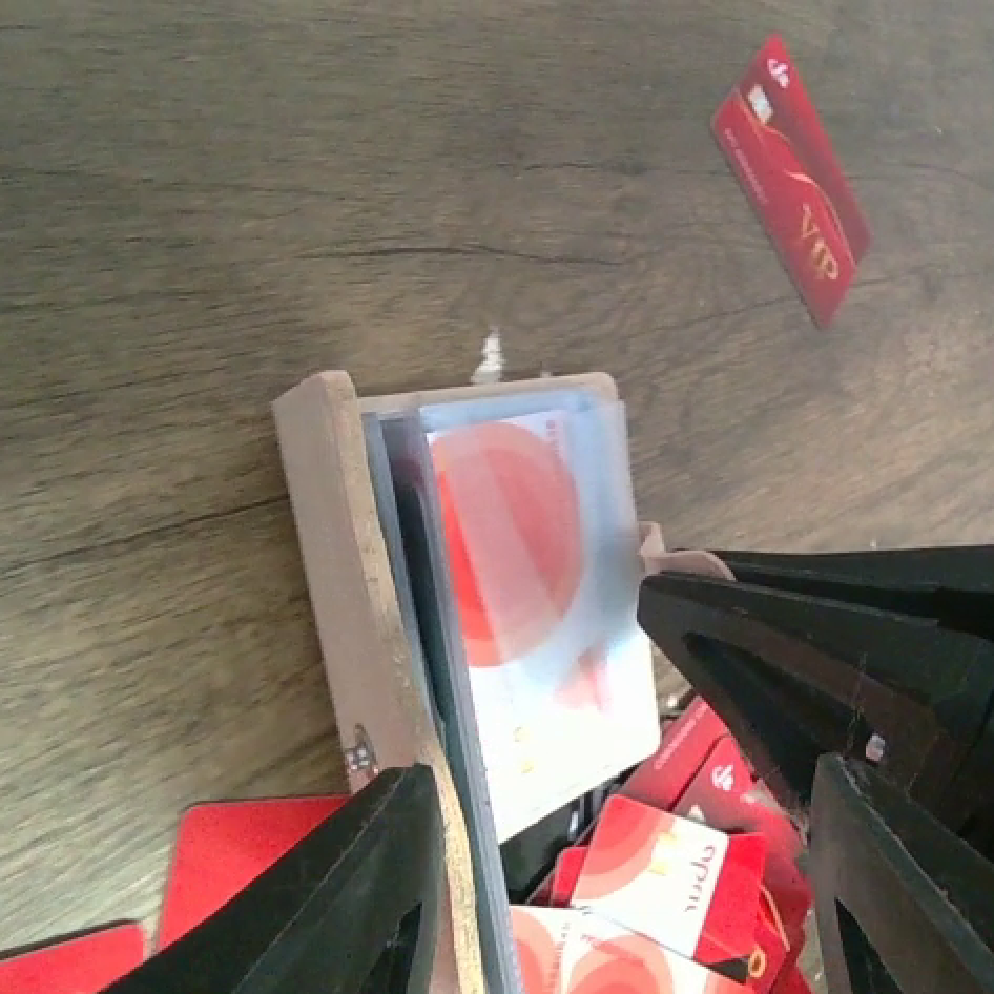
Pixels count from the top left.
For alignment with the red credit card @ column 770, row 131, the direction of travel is right.
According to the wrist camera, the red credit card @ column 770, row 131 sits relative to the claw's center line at three inches up.
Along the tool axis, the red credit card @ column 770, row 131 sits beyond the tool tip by nine inches.
